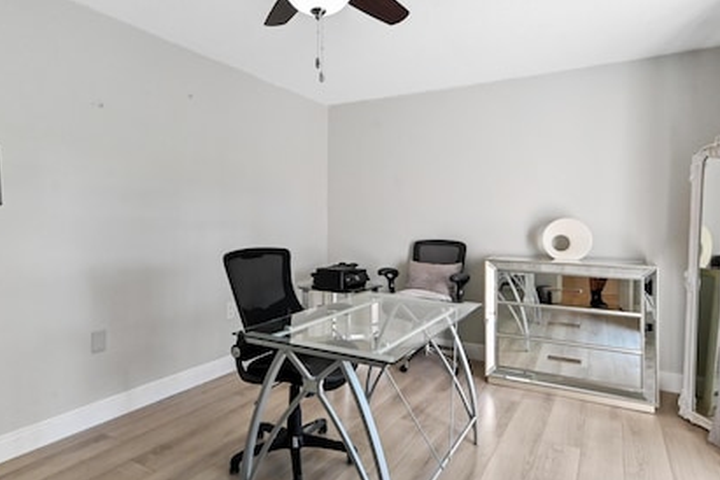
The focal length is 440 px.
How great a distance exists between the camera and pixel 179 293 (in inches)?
119

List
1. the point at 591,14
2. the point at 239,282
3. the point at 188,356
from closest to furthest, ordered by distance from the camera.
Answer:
the point at 239,282, the point at 591,14, the point at 188,356

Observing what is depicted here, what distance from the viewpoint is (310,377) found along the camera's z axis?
5.39 ft

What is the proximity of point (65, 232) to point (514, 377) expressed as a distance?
3110mm

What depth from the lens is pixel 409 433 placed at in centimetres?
248

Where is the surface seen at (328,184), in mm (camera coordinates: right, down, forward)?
(-343, -577, 4616)

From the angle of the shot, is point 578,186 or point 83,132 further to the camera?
point 578,186

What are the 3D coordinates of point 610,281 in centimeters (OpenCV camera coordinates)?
(173, 29, 312)

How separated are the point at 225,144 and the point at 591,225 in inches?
114

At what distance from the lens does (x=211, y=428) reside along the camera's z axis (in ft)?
8.23

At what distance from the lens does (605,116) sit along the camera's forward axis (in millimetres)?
3442

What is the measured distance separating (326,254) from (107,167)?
7.98ft

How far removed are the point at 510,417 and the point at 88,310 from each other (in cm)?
261

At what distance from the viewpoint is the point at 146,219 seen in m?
2.80

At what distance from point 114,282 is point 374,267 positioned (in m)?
2.41

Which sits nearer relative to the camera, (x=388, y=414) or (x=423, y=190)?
(x=388, y=414)

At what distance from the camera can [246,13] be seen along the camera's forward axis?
2.51 m

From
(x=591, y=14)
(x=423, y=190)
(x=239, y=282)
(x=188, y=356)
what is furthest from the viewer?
(x=423, y=190)

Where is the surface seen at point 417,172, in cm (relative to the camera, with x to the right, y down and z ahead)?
(53, -63, 415)

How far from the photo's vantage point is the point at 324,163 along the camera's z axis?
4.58 meters

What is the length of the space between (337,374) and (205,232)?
1.81m

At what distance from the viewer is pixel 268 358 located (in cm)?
213

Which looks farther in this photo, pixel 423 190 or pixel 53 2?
pixel 423 190
